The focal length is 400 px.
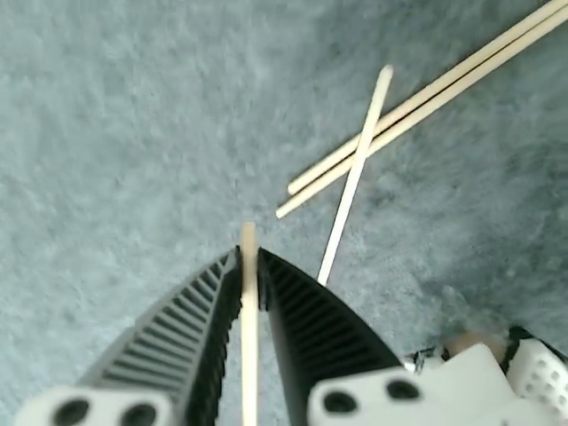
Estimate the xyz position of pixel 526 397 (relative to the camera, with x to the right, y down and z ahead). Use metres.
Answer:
(0.138, 0.104, 0.227)

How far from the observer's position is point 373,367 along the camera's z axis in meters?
0.083

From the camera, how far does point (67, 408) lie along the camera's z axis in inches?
2.75

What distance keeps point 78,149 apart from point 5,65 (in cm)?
6.2

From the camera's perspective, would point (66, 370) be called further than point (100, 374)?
Yes

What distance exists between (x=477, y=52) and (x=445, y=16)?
23 mm

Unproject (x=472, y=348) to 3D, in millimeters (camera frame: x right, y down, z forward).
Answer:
(106, 75, 226)

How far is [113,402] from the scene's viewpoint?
0.070 meters

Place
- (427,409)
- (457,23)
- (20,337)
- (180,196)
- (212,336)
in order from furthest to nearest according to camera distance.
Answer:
(20,337), (180,196), (457,23), (212,336), (427,409)

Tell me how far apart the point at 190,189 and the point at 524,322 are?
8.19 inches

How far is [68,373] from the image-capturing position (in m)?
0.301

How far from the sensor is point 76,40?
0.221 meters

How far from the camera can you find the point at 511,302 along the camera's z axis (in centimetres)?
22.8

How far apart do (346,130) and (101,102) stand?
14.0 centimetres

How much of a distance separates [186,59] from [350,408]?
0.643ft

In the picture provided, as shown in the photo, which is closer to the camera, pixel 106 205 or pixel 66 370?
pixel 106 205

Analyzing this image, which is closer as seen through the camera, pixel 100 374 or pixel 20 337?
pixel 100 374

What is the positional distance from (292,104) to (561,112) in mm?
133

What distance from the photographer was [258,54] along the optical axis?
8.23 inches

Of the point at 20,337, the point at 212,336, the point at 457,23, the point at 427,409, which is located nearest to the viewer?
the point at 427,409

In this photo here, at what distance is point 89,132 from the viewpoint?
9.35 inches

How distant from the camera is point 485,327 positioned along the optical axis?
0.234 meters

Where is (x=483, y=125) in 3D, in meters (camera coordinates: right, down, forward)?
(0.101, -0.045, 0.204)
